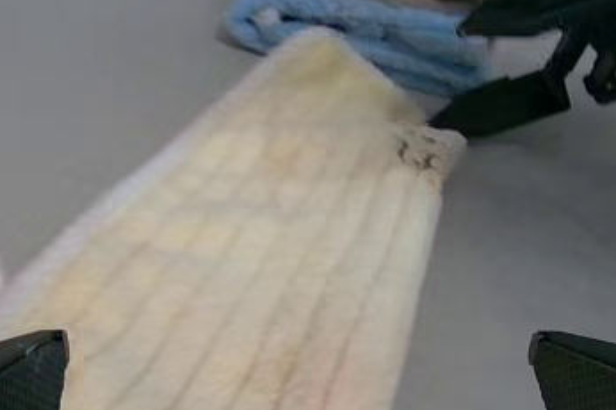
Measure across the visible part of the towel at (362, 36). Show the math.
Physical size ≈ 15.7 cm
Opposite edges: (230, 5), (484, 65)
Size in pixels = √((484 − 230)² + (65 − 5)²) = 261 px
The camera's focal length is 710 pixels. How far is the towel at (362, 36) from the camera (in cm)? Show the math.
Distance from the camera = focal length × physical size / size in pixels = 710 × 15.7 / 261 = 42.7 cm
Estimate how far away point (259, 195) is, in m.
0.273
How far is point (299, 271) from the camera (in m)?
0.235
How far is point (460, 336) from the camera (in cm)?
23.7
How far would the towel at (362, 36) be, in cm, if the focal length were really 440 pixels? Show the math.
Distance from the camera = focal length × physical size / size in pixels = 440 × 15.7 / 261 = 26.5 cm
